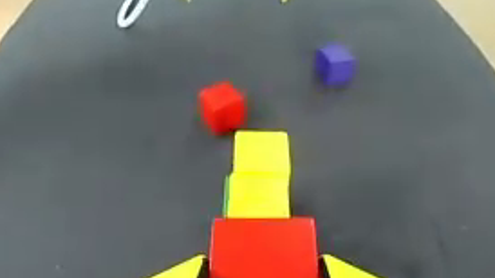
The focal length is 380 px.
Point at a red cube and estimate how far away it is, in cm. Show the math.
Location: (223, 103)
Opposite edges: (222, 83), (222, 134)
Size in pixels = 134 − 83 = 51 px
Physical size ≈ 4.5 cm
Depth = focal length × physical size / size in pixels = 380 × 4.5 / 51 = 33.5 cm
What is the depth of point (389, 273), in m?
0.250
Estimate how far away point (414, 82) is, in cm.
40.9
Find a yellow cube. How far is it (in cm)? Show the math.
Location: (259, 152)
Opposite edges: (233, 153), (287, 156)
Size in pixels = √((287 − 233)² + (156 − 153)²) = 54 px
Physical size ≈ 3.0 cm
Depth = focal length × physical size / size in pixels = 380 × 3.0 / 54 = 21.1 cm
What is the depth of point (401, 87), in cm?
40.2
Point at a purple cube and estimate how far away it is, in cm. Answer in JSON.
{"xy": [335, 62], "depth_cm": 37.9}
